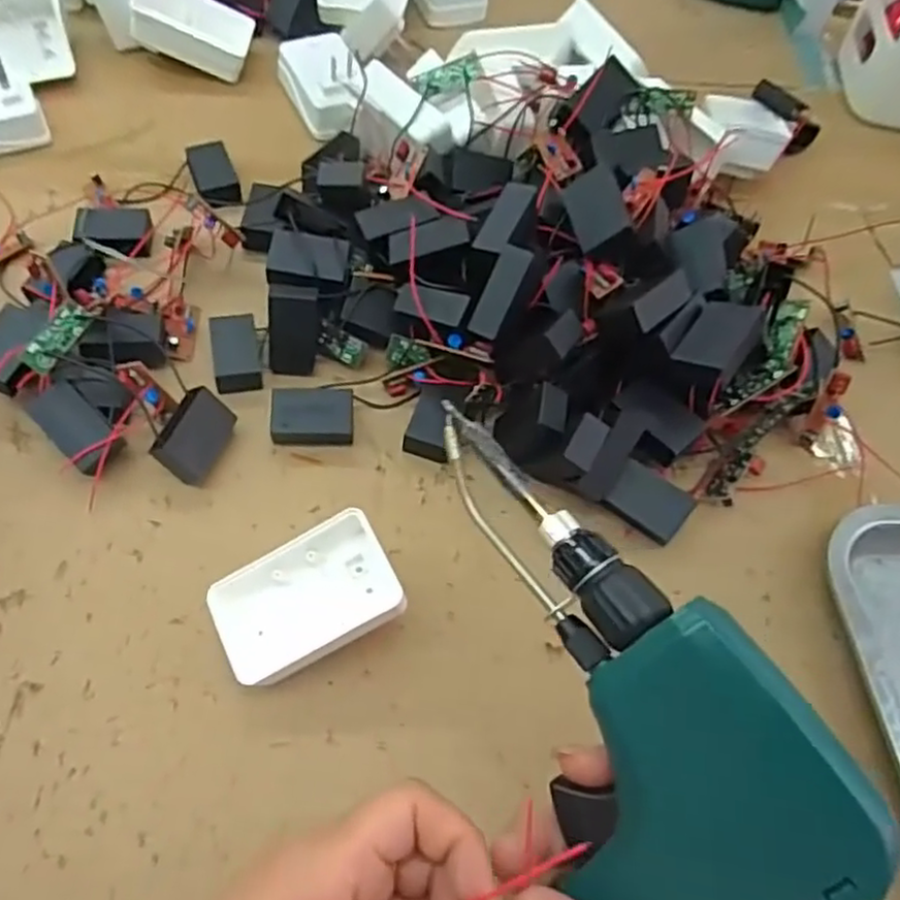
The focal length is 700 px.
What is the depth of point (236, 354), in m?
0.42
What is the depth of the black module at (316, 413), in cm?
40.9
